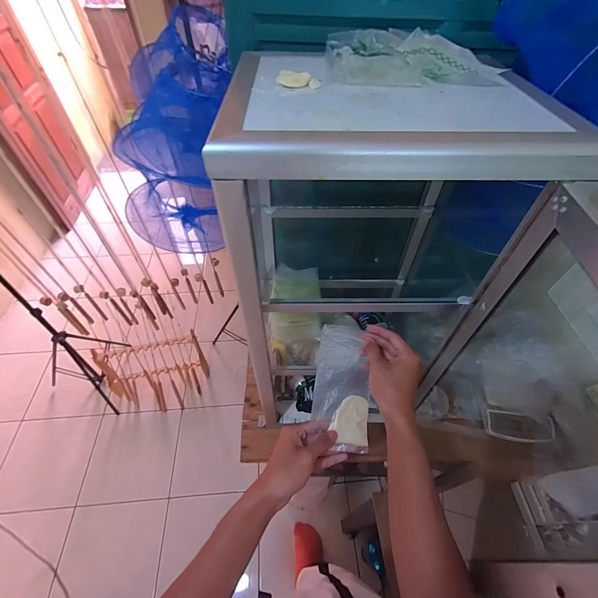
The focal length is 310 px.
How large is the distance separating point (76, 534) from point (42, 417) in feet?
1.967

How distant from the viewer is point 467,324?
1.431 feet

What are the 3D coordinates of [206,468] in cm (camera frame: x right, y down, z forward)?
(-41.6, 76.5, 140.3)

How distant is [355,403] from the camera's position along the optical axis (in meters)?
0.507

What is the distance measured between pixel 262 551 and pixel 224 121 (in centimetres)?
153.2

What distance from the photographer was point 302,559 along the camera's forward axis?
1211 mm

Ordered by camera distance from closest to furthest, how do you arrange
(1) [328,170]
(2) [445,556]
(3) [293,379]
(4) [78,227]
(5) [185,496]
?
(1) [328,170], (2) [445,556], (3) [293,379], (4) [78,227], (5) [185,496]

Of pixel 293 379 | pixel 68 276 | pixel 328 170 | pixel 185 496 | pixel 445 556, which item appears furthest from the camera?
pixel 185 496

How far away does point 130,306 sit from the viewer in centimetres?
129.8

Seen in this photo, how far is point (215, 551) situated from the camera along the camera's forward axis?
1.282ft

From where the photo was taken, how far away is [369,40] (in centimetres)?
40.2

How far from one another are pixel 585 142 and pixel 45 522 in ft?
6.445

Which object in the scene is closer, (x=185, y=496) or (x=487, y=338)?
(x=487, y=338)

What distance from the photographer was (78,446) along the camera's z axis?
4.819ft

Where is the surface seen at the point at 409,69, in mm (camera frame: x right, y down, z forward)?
(135, -280, 379)

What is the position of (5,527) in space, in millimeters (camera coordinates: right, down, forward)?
(-1193, 928, 1262)

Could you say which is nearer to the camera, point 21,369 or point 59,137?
point 59,137

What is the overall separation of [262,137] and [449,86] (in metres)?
0.245

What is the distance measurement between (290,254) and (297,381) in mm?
320

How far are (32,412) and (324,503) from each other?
1.491 m

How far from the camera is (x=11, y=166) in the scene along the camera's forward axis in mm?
821

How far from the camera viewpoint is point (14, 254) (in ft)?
3.294
